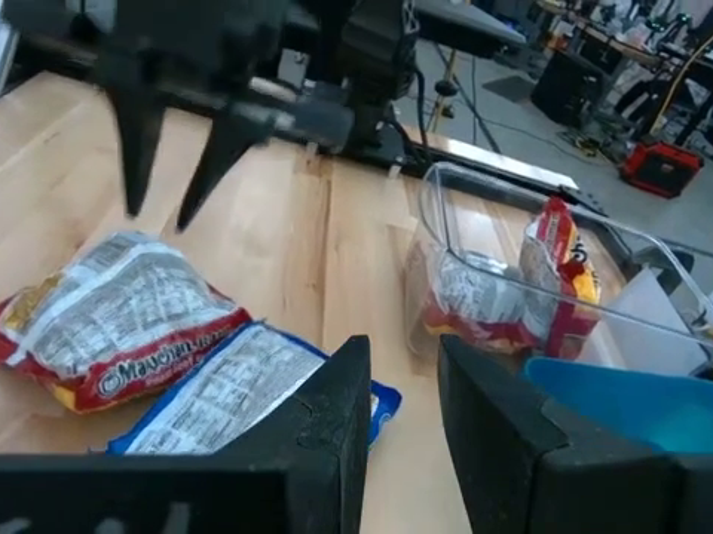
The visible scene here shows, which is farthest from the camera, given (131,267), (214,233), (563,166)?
(563,166)

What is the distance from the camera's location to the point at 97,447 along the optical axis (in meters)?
0.24

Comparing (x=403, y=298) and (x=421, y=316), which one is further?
(x=403, y=298)

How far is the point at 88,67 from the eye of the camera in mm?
557

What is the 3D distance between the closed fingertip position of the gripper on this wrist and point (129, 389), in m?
0.19

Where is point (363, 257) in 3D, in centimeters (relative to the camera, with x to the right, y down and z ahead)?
(0.7, -0.9, 45.2)

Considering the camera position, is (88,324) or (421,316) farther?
(421,316)

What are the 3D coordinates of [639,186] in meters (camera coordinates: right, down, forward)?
(2.227, -0.637, 3.730)

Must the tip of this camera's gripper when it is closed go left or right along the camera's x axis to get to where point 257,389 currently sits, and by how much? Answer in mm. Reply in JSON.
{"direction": "left", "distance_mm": 64}

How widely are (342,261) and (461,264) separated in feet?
0.41

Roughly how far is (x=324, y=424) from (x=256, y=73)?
0.827 ft

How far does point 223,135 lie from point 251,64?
1.65 inches

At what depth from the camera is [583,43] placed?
4412 millimetres

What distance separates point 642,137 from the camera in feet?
12.62

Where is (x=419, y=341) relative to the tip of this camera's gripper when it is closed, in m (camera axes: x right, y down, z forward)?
(0.037, 0.039, 0.265)

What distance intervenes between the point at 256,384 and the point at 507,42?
3.100 ft

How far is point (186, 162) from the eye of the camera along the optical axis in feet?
1.59

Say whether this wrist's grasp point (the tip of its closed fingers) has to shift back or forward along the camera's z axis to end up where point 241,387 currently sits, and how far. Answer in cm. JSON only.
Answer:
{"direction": "forward", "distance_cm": 14.1}

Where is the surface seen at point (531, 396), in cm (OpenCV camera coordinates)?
(2.7, 2.0, 7.3)

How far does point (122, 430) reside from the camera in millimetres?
255

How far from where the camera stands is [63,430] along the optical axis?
247 millimetres

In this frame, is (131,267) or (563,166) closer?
(131,267)

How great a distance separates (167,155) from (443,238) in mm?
300

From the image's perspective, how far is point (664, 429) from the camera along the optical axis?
374 millimetres

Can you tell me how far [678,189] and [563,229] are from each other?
4.15 m

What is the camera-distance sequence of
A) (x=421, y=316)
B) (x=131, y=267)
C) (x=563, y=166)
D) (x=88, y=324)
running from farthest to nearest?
(x=563, y=166) → (x=421, y=316) → (x=131, y=267) → (x=88, y=324)

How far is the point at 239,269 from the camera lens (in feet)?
1.27
